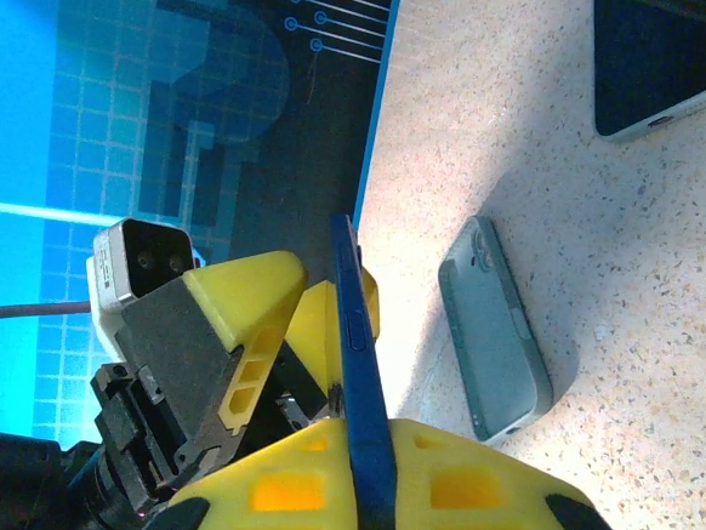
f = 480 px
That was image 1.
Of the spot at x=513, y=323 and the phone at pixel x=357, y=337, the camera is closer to the phone at pixel x=357, y=337.
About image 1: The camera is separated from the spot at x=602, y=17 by 0.24 m.
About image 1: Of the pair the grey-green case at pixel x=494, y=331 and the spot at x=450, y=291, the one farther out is the spot at x=450, y=291.
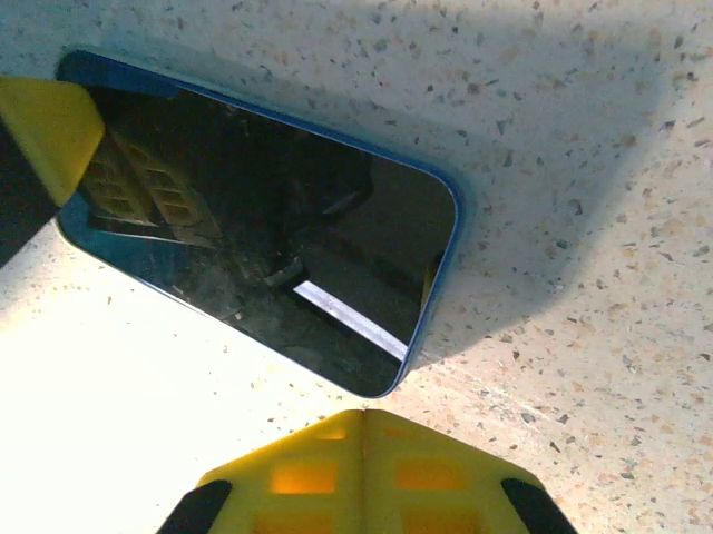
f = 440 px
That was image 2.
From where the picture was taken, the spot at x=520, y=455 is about 0.14 m away.
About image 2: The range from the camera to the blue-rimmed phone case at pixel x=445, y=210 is 0.12 m.
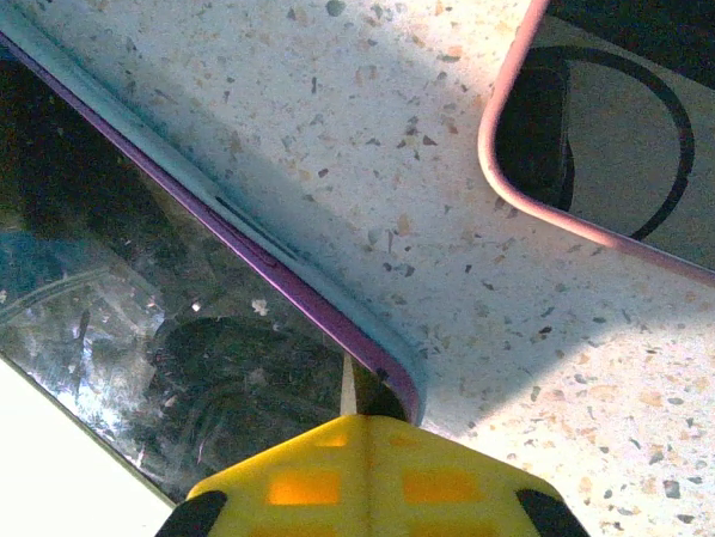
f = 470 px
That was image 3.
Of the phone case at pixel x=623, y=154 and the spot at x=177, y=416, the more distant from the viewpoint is the spot at x=177, y=416.
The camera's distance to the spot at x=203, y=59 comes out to 0.10 m.
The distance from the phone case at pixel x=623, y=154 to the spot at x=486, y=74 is 0.03 m.
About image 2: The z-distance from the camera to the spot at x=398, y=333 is 0.13 m.
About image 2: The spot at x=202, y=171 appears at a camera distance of 0.14 m.
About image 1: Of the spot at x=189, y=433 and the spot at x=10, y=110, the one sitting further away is the spot at x=10, y=110.
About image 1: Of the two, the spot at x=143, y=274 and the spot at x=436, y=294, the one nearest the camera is the spot at x=143, y=274.
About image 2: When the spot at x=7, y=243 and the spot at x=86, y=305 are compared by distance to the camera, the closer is the spot at x=7, y=243.
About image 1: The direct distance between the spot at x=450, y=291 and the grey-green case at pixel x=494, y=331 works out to 0.07 m.
